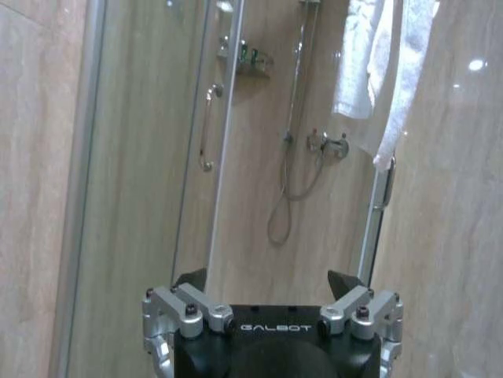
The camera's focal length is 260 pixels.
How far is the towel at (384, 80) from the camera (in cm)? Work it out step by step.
True span ≈ 15.0 cm
Opposite edges: (338, 72), (417, 87)
Span in pixels = √((417 - 338)² + (87 - 72)²) = 80 px
Depth = focal length × true span / span in pixels = 260 × 15.0 / 80 = 48.8 cm
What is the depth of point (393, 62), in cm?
48.6
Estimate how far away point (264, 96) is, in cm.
136.3
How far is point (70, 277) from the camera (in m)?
0.701
